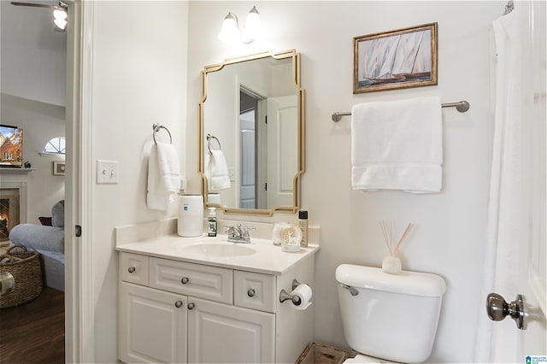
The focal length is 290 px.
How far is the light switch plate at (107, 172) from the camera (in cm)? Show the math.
Opposite edges: (107, 160), (107, 184)
Real span ~ 11.7 cm
Span in pixels = 184 - 160 = 24 px
Depth = focal length * real span / span in pixels = 290 * 11.7 / 24 = 141.4 cm
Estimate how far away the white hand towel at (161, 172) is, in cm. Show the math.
Opposite edges: (166, 143), (163, 210)
Real span ~ 38.2 cm
Span in pixels = sqrt((166 - 163)**2 + (210 - 143)**2) = 67 px
Depth = focal length * real span / span in pixels = 290 * 38.2 / 67 = 165.3 cm
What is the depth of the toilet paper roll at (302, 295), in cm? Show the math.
Opposite edges: (302, 283), (302, 310)
Real span ~ 10.5 cm
Span in pixels = 310 - 283 = 27 px
Depth = focal length * real span / span in pixels = 290 * 10.5 / 27 = 112.8 cm
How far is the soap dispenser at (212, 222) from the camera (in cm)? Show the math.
Opposite edges: (212, 207), (212, 236)
Real span ~ 17.9 cm
Span in pixels = 236 - 207 = 29 px
Depth = focal length * real span / span in pixels = 290 * 17.9 / 29 = 179.0 cm
